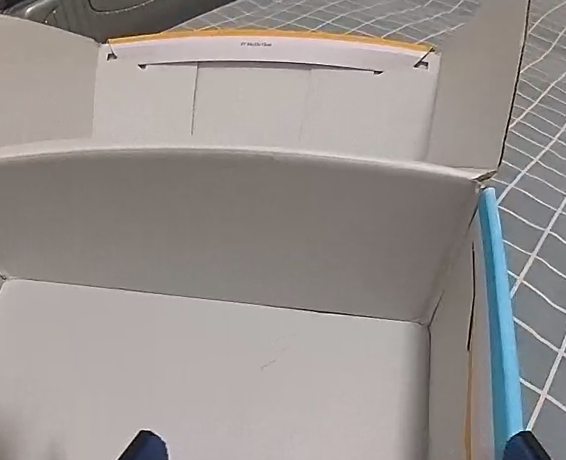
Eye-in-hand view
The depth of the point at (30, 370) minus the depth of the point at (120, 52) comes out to -0.17 meters.
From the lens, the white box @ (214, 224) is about 0.23 meters away.
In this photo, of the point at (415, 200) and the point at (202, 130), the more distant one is the point at (202, 130).
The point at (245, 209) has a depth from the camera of 0.22 meters.
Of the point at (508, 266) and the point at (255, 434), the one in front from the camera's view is the point at (255, 434).
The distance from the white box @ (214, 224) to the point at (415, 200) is 0.10 meters.
